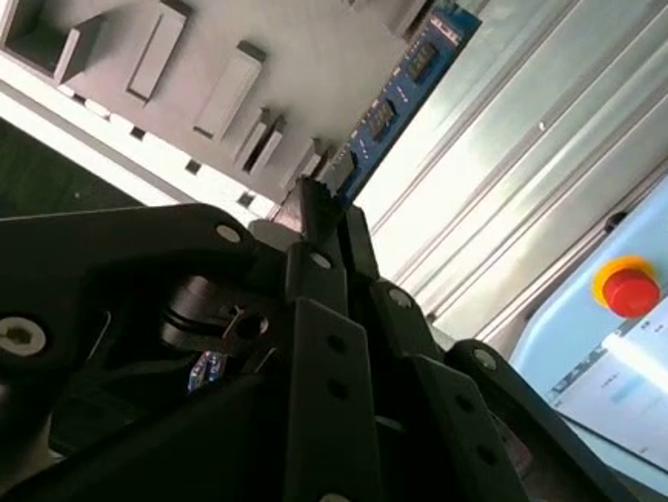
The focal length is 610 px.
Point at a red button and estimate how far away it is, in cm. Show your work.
Position in the image: (631, 293)
Opposite edges: (621, 271), (643, 316)
Size in pixels = sqrt((643 - 621)**2 + (316 - 271)**2) = 50 px
Real size ~ 3.0 cm
Distance from the camera = focal length * real size / size in pixels = 610 * 3.0 / 50 = 36.6 cm
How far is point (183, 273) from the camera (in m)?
0.107
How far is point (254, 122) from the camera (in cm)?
36.3
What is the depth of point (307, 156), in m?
0.367
